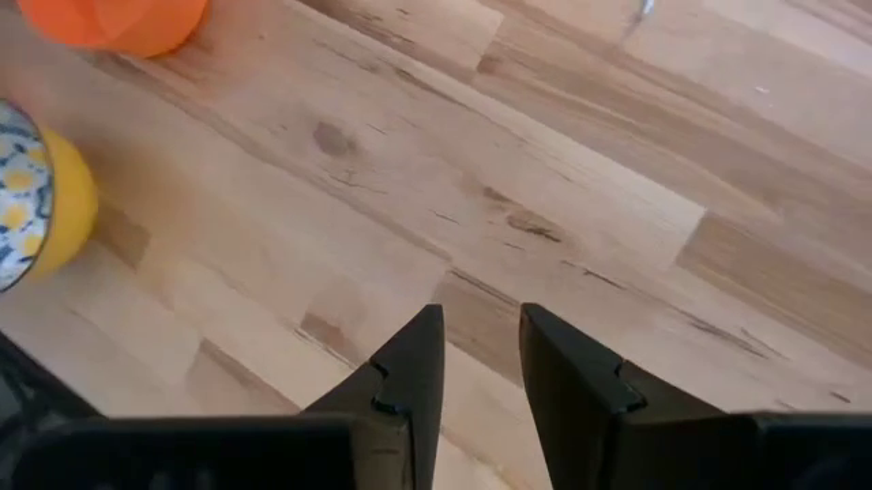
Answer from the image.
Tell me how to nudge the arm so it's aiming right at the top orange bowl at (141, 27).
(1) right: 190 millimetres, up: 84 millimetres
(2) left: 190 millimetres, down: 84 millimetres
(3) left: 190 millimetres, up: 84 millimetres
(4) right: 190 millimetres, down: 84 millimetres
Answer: (3)
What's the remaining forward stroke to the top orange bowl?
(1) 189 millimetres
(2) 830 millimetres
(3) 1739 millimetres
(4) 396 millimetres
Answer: (1)
